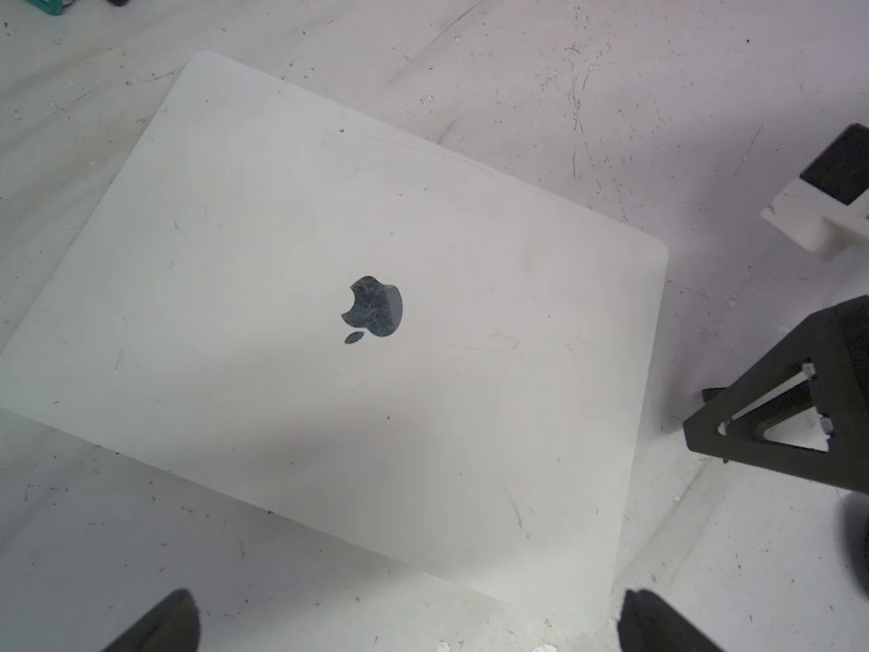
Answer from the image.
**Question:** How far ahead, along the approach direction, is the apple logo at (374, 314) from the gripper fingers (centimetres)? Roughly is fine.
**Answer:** About 15 cm, forward only.

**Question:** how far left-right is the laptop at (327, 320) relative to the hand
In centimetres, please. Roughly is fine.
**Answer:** Close to 5 cm left.

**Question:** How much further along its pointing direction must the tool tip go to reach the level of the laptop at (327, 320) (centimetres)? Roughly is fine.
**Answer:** Approx. 15 cm.

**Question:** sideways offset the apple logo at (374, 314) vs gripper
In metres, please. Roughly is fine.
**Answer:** That's 0.02 m left.

